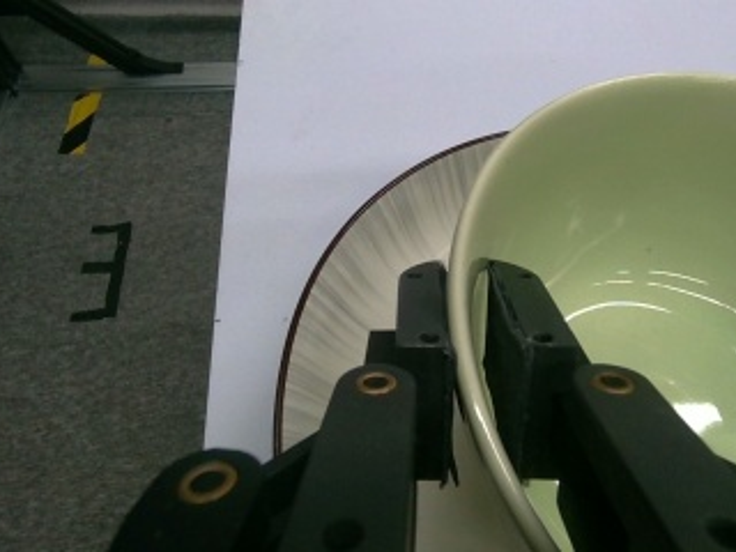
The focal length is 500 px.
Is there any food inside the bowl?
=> No, the part of the bowl that can be seen is empty.
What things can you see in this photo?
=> Bowl, plate, black gripper, white table, grey floor, tape markings
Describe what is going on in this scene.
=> A black two-fingered gripper has its fingers on either side of the rim of a pale green bowl. The bowl is above a light plate with a dark rim, on a white surface. To the left is a grey floor with black tape and a yellow and black striped marking.
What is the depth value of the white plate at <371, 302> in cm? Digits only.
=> 13.7
